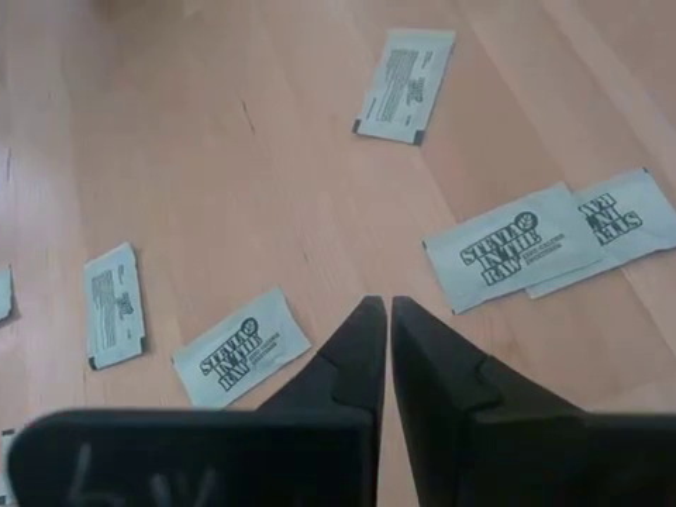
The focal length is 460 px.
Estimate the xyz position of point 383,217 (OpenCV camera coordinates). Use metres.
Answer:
(0.021, -0.017, 0.209)

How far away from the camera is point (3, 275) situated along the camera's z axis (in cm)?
26.8

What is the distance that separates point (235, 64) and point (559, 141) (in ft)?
0.594

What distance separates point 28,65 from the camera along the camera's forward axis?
12.69 inches

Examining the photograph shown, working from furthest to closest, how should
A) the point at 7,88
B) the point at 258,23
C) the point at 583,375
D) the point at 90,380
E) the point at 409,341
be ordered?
the point at 7,88, the point at 258,23, the point at 90,380, the point at 583,375, the point at 409,341

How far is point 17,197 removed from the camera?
0.935 feet

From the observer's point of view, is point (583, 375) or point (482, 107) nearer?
point (583, 375)

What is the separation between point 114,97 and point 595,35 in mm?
271

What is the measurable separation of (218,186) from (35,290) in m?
0.124

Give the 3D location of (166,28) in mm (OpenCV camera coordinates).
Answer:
(-111, -145, 291)

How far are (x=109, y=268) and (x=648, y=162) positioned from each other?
262 millimetres

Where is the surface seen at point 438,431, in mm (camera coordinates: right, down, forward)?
(16, 28, 72)

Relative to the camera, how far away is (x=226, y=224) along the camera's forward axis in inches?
9.19

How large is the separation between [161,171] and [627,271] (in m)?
0.233

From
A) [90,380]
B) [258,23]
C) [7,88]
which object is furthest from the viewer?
[7,88]

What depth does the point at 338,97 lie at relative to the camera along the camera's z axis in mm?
236

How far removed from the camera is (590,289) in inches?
6.93

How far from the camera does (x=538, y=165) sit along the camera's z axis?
0.196m

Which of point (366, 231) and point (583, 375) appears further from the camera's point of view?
point (366, 231)

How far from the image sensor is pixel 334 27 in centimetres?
25.1

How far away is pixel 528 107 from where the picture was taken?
0.205m

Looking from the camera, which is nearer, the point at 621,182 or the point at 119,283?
the point at 621,182

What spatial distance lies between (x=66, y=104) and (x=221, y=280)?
7.13 inches
